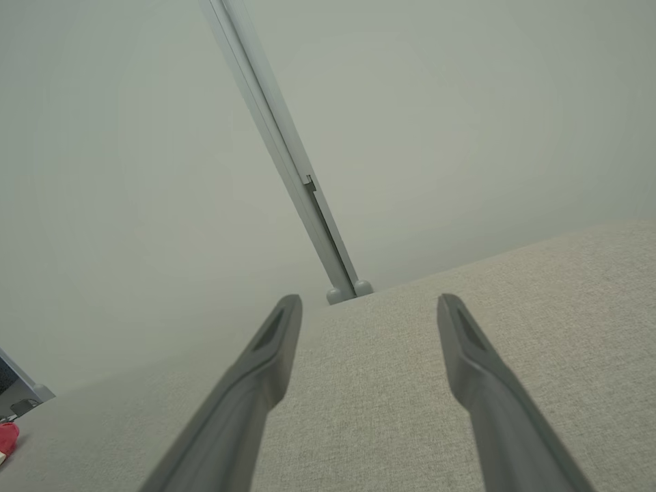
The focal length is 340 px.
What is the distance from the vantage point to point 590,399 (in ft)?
0.624

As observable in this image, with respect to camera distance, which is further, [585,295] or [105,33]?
[105,33]

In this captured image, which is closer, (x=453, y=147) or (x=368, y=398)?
(x=368, y=398)

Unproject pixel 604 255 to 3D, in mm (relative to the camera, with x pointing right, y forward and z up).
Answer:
(289, 323, -9)

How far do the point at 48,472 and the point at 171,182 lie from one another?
54.6 cm

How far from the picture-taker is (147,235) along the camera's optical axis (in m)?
0.810

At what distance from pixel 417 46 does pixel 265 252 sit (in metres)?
0.509

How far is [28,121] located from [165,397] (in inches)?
26.86

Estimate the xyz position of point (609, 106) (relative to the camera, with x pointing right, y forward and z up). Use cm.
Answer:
(51.5, 57.7, 25.8)

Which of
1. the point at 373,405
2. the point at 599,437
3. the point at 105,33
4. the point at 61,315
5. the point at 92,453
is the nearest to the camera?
the point at 599,437

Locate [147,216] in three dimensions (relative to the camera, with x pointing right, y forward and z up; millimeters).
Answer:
(-396, 792, 62)

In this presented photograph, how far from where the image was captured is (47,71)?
0.700 m

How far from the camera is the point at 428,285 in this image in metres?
0.411

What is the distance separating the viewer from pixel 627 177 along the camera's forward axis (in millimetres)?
614

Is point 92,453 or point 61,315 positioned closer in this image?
point 92,453

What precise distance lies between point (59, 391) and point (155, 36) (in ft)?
3.364

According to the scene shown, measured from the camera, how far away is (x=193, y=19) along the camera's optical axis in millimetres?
637

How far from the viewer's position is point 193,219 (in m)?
0.782

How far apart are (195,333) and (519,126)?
88.9cm

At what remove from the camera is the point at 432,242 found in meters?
0.727

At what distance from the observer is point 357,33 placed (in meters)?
0.603

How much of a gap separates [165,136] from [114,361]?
0.659 metres

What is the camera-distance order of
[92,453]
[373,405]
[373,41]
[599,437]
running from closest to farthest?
1. [599,437]
2. [373,405]
3. [92,453]
4. [373,41]
